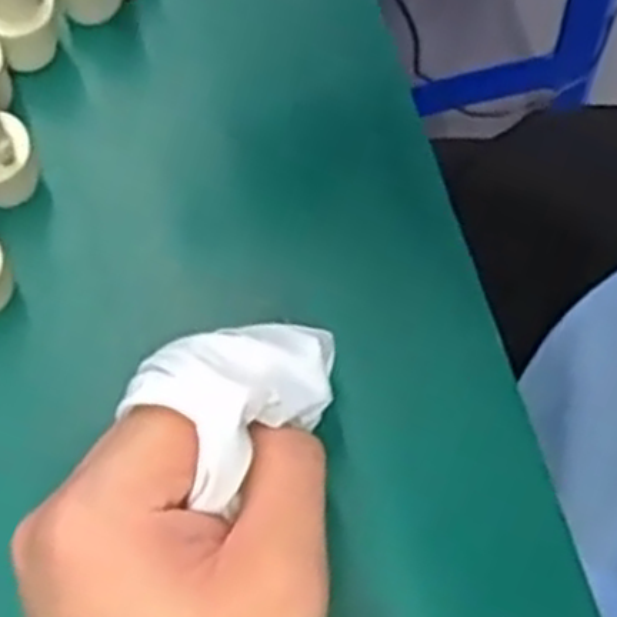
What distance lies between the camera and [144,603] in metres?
0.222

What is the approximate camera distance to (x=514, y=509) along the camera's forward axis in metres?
0.305

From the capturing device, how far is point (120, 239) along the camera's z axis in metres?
0.333

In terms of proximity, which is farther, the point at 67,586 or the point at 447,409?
the point at 447,409

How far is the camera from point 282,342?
26.4 cm

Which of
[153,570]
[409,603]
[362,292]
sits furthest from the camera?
[362,292]

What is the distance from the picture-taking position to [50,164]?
0.338 metres

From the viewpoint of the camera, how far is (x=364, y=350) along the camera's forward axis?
321mm

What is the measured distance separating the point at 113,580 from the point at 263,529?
3.8cm

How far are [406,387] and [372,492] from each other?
0.114ft

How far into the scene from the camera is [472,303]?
0.326m

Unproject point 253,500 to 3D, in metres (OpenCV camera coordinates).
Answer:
(-0.013, 0.047, 0.242)

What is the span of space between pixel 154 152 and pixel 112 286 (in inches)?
1.91

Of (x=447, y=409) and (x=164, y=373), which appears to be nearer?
(x=164, y=373)

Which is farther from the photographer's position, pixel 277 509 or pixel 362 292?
pixel 362 292

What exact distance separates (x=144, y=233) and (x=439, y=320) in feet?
0.326

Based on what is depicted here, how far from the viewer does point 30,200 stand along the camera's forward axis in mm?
333

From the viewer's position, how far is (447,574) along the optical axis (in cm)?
29.9

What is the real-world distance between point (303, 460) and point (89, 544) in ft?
0.192

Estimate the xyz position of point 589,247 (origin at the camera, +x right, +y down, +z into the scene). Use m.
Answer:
(0.115, -0.024, 0.427)

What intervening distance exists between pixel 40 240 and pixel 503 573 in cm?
18.0

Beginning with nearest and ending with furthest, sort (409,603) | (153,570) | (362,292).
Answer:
(153,570)
(409,603)
(362,292)

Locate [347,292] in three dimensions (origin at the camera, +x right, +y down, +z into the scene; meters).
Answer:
(0.012, -0.005, 0.328)
